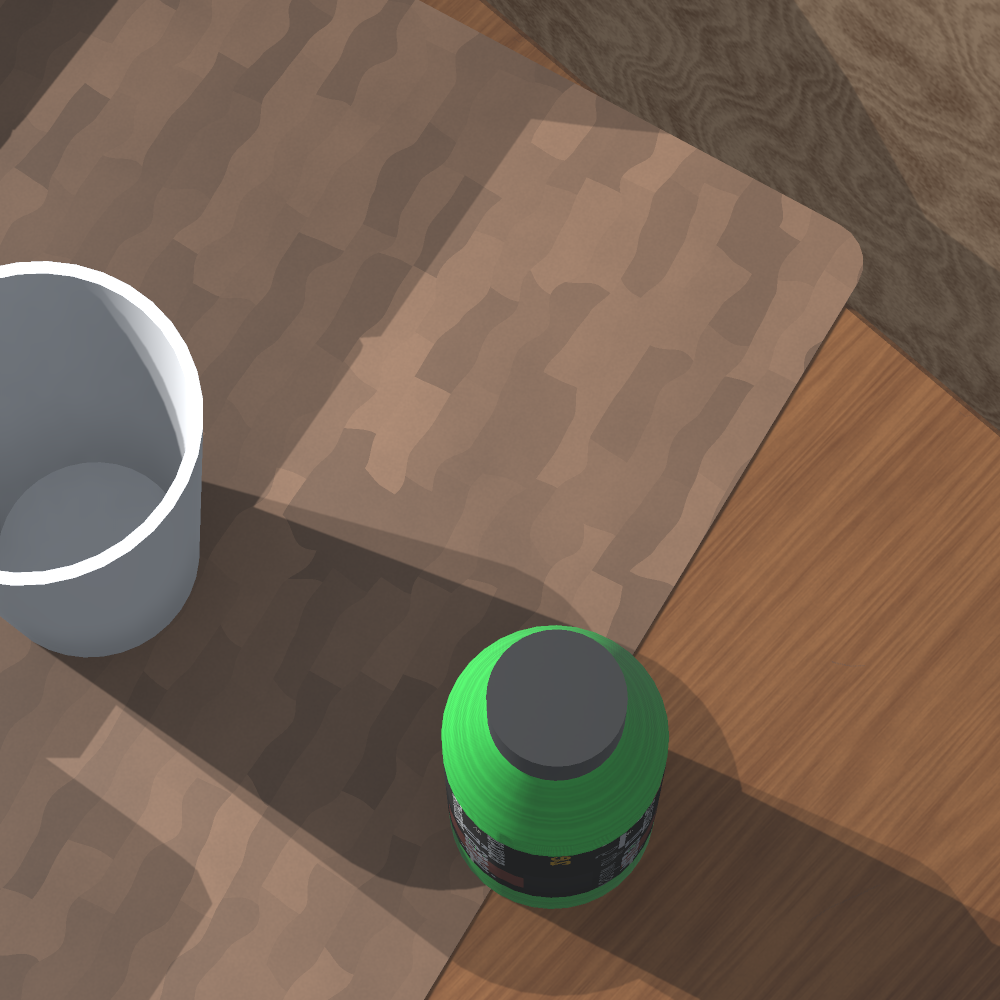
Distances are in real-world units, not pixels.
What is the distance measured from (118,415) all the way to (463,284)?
0.103m

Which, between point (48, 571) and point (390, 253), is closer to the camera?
point (48, 571)

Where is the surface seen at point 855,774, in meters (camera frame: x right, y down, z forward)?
(0.088, 0.068, 0.706)

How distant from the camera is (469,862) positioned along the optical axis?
69.2cm

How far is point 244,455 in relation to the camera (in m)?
0.734

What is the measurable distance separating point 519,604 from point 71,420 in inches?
4.77

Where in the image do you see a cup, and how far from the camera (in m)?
[94,461], 0.728 m

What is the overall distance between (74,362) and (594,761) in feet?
0.553

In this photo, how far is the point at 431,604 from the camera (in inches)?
28.36

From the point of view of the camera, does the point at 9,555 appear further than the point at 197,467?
Yes

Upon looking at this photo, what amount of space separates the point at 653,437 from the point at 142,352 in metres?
0.144

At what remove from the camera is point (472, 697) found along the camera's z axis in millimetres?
626

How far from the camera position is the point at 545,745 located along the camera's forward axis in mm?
600

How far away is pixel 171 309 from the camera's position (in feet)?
2.450

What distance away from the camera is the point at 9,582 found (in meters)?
0.619

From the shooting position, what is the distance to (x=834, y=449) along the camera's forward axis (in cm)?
73.4

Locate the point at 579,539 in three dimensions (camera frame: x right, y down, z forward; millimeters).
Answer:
(20, 10, 726)

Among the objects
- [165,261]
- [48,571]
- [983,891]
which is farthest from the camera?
[165,261]
